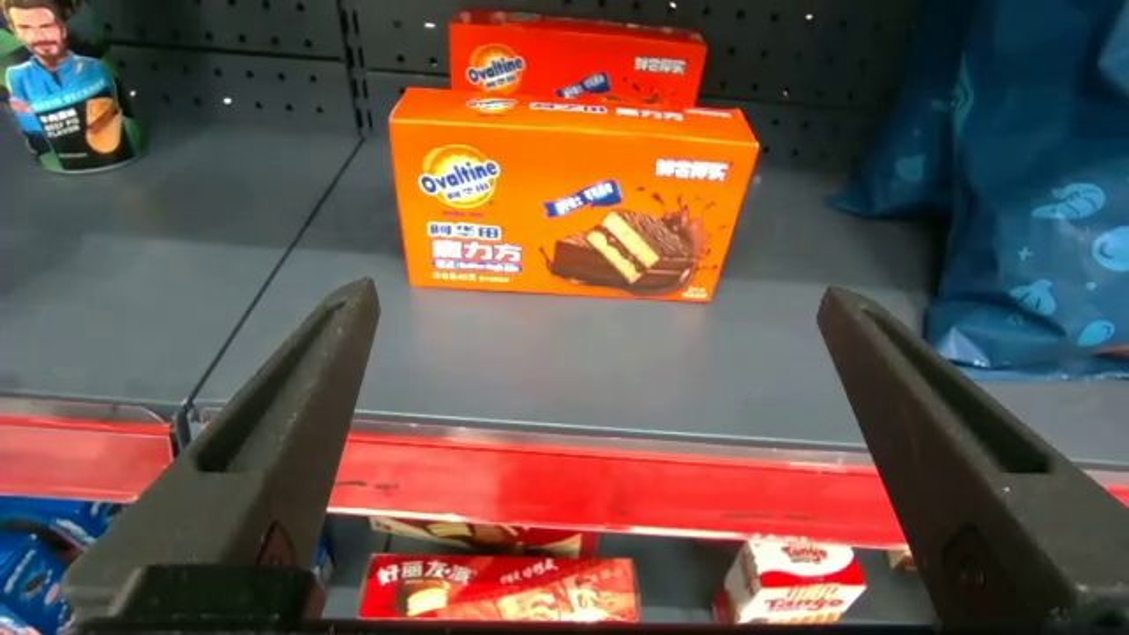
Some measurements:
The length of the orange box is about 179 mm.
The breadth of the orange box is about 105 mm.
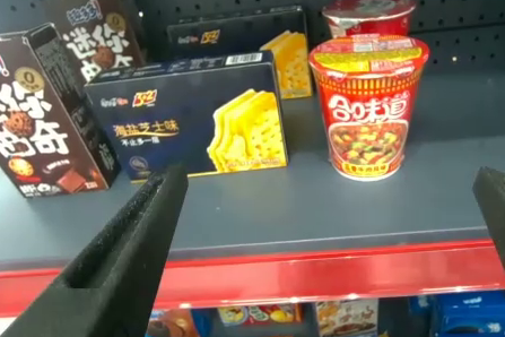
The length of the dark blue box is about 157 mm.
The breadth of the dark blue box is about 100 mm.
